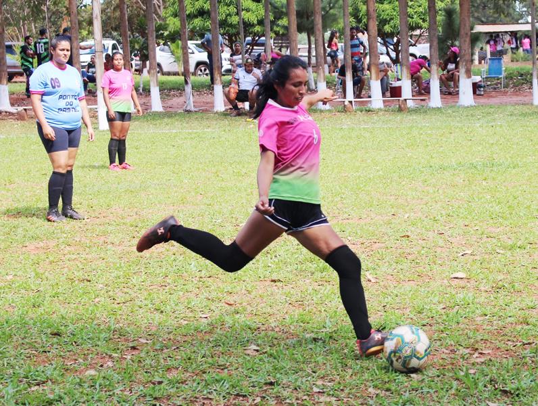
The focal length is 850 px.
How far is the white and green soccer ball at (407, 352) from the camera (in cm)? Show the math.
Edges: (407, 324), (407, 373)
Real size ≈ 27.7 cm
Apparent size = 373 - 324 = 49 px
Depth = focal length * real size / apparent size = 850 * 27.7 / 49 = 480.5 cm
